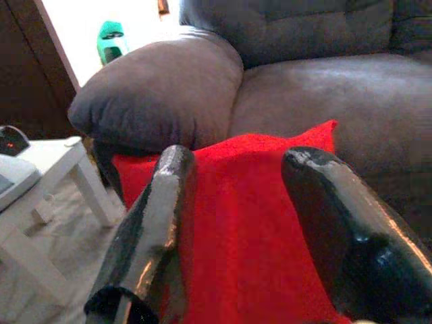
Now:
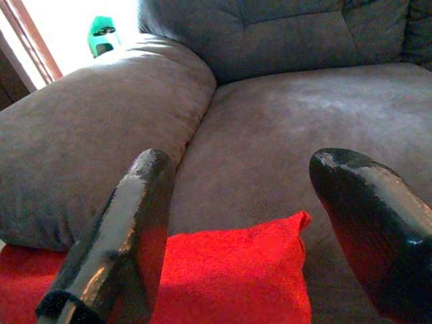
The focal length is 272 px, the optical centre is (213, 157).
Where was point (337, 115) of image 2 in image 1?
[346, 79]
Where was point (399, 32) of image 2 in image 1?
[386, 30]
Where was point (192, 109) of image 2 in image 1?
[234, 77]
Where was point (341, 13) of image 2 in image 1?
[343, 13]
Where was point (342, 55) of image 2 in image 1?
[344, 46]
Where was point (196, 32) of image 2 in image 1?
[229, 24]
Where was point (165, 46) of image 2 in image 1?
[205, 34]
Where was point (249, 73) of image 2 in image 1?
[270, 59]
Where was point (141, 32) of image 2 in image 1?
[181, 24]
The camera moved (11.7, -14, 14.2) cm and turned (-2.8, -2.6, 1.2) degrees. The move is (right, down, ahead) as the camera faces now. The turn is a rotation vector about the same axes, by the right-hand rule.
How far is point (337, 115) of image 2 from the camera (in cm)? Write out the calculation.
Same point in image 1: (346, 79)
Lens distortion: small
Without the rotation = (346, 79) rotated by (2.8, 2.6, -1.2) degrees = (362, 59)
Parallax in y = 59 - 115 = -56 px
Pixels from centre = 59 - 157 = -98 px
Depth = (focal length * move down - pixels from centre * move ahead) / parallax = (272 * (-14) - (-98) * 14.2) / (-56) = (-3808 - (-1391.6)) / (-56) = -2416.4 / (-56) = 43.1 cm
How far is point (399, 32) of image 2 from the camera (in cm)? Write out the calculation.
Same point in image 1: (386, 30)
Lens distortion: small
Without the rotation = (386, 30) rotated by (2.8, 2.6, -1.2) degrees = (406, 5)
Parallax in y = 5 - 32 = -27 px
Pixels from centre = 5 - 157 = -152 px
Depth = (focal length * move down - pixels from centre * move ahead) / parallax = (272 * (-14) - (-152) * 14.2) / (-27) = (-3808 - (-2158.4)) / (-27) = -1649.6 / (-27) = 61.1 cm
